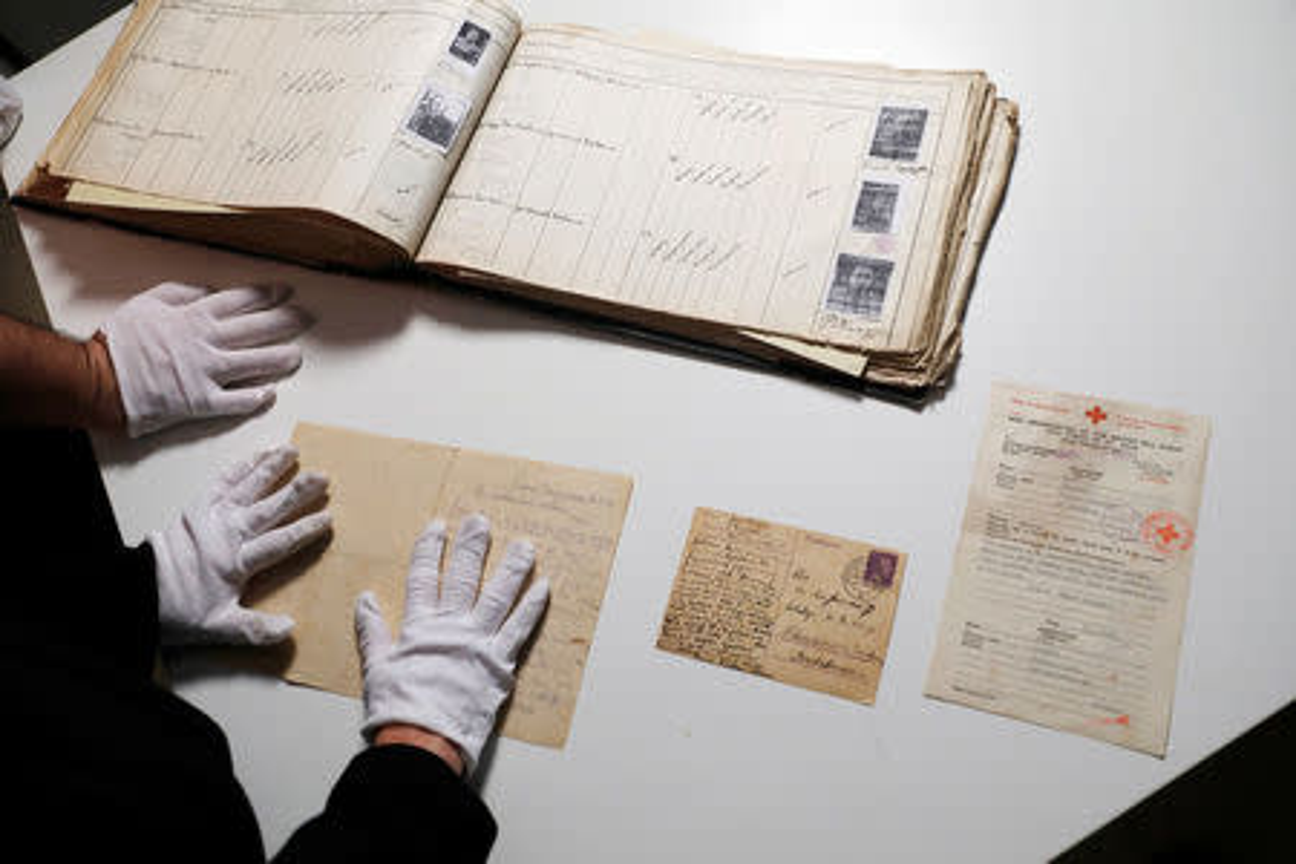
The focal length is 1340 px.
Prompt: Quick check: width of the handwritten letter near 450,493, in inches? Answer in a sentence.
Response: The handwritten letter near 450,493 is roughly 8.0 inches across.

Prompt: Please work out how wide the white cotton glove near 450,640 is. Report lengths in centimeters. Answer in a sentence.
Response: The white cotton glove near 450,640 measures 11.4 centimeters across.

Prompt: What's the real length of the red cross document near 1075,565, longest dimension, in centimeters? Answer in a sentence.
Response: In the real world, the longest dimension of the red cross document near 1075,565 is about 22.3 centimeters.

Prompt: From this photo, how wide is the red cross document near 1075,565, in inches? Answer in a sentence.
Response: The red cross document near 1075,565 has a width of 6.2 inches.

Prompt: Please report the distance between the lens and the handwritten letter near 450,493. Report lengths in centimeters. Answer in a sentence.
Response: The handwritten letter near 450,493 sits 98.1 centimeters from the camera.

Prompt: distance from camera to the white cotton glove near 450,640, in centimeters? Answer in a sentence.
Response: The z-distance from the camera to the white cotton glove near 450,640 is 90.8 centimeters.

